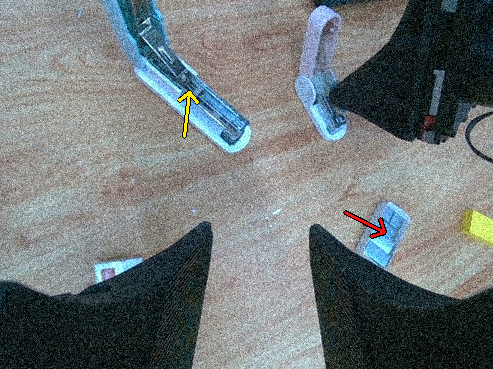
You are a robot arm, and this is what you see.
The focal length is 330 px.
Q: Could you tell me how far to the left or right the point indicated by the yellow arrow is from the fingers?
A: Left: 0.054 m.
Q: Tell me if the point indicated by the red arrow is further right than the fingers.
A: Yes.
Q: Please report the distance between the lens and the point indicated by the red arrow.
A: 0.306 m.
